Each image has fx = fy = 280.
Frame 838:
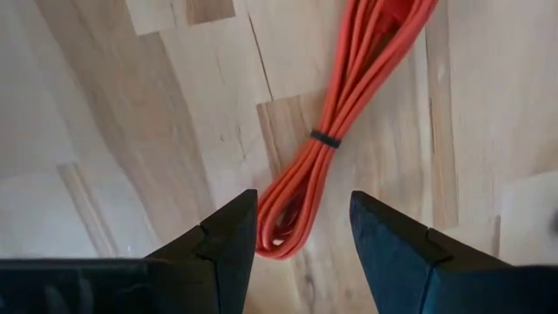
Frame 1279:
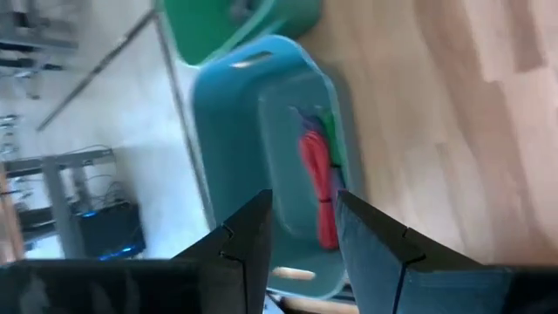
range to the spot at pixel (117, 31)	241.5 cm
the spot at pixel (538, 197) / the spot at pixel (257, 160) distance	33.4 cm
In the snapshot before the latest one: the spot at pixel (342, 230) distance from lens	16.4 cm
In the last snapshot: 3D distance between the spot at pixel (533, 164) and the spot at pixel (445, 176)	7.4 cm
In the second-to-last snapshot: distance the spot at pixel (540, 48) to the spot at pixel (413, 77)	7.2 cm
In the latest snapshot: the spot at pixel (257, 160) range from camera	44.3 cm
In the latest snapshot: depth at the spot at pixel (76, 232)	223.1 cm
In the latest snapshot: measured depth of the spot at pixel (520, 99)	26.2 cm
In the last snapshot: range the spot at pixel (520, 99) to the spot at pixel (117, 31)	290.3 cm
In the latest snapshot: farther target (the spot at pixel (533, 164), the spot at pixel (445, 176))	the spot at pixel (445, 176)
